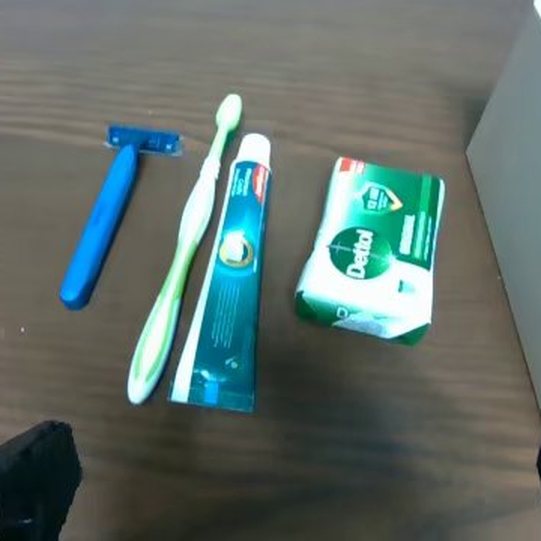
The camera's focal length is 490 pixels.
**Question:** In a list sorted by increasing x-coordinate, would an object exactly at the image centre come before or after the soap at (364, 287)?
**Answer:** before

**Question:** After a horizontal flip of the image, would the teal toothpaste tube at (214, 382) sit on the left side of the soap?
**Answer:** no

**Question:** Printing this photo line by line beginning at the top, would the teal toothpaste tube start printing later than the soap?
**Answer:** yes

